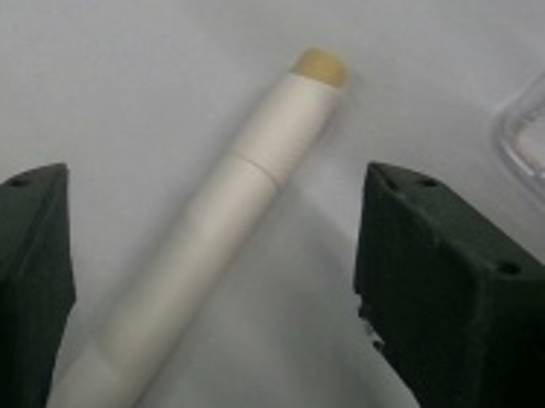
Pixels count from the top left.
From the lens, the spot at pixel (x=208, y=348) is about 116 millimetres away.
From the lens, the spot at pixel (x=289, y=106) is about 120 millimetres away.
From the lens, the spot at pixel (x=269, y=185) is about 118 millimetres away.
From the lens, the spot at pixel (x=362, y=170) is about 129 millimetres away.
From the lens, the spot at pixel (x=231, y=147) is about 120 millimetres away.
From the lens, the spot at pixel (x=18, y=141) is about 126 millimetres away.
